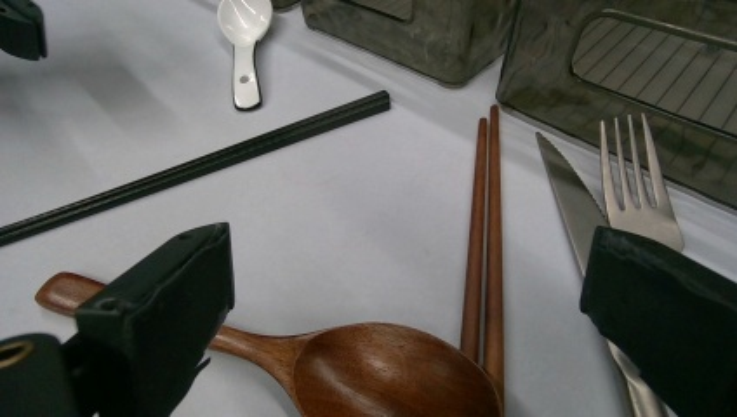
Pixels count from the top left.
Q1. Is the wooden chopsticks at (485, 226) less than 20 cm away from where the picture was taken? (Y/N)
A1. Y

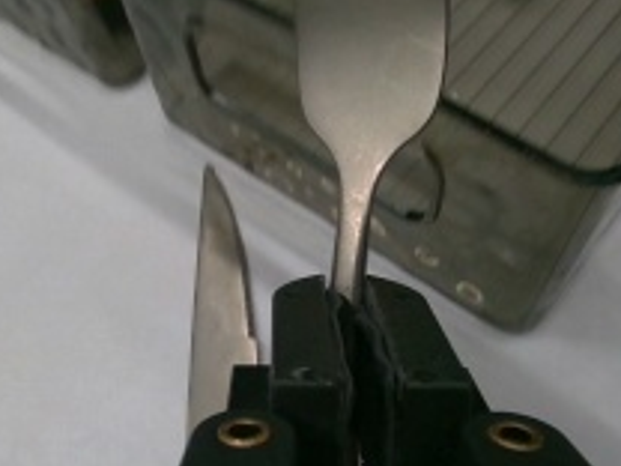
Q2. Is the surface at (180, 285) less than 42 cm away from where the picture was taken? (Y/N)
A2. Y

